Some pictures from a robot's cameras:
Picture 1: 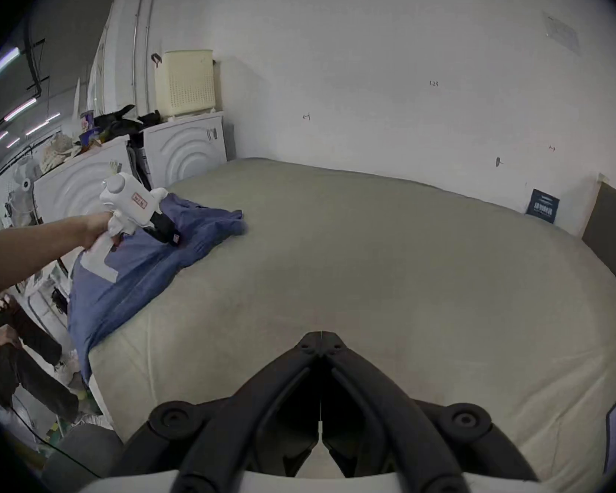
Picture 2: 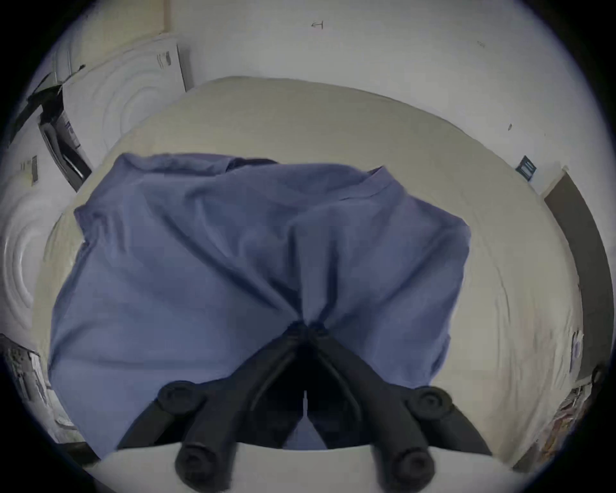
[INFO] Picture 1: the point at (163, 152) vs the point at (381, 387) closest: The point at (381, 387)
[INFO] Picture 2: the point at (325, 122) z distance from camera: 275 millimeters
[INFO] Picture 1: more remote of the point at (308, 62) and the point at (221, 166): The point at (221, 166)
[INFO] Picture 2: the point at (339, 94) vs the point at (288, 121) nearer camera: The point at (288, 121)
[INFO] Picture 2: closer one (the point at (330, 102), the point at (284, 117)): The point at (284, 117)
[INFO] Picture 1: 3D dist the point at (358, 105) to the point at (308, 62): 378 millimeters
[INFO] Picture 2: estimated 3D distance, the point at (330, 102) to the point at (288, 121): 202 millimeters
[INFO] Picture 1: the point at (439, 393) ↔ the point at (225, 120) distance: 1759 millimeters
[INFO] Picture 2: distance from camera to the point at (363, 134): 262 millimeters
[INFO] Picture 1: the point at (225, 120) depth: 1309 millimeters
